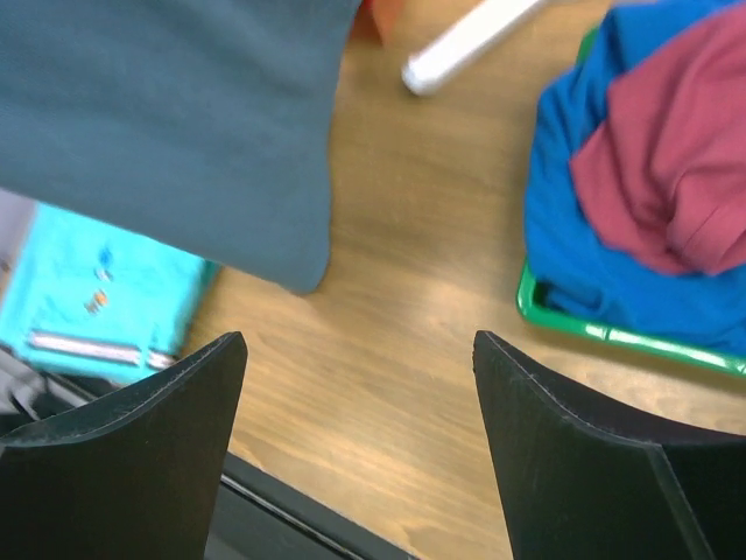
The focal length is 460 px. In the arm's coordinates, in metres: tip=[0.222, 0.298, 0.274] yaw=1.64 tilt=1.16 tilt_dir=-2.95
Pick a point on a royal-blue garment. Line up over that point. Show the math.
Royal-blue garment: pixel (597, 282)
Spot straight below the gripper: (455, 383)
Error right in the picture: about 0.108 m
Error up in the picture: about 0.060 m
Picture right, in the arm's axes = (cos(yaw), sin(yaw)) = (cos(1.64), sin(1.64)) = (-0.069, 0.998)
Picture up, in the arm's axes = (-sin(yaw), cos(yaw)) = (-0.998, -0.069)
Move = error right * picture right + error up * picture up = 0.108 * (-0.069, 0.998) + 0.060 * (-0.998, -0.069) = (-0.067, 0.104) m
New position = tip + move = (0.222, 0.298) + (-0.067, 0.104) = (0.155, 0.402) m
Length of the move = sqrt((-0.067)^2 + 0.104^2) = 0.124 m
Already lined up (within 0.02 m)? 0.124 >= 0.02, so no
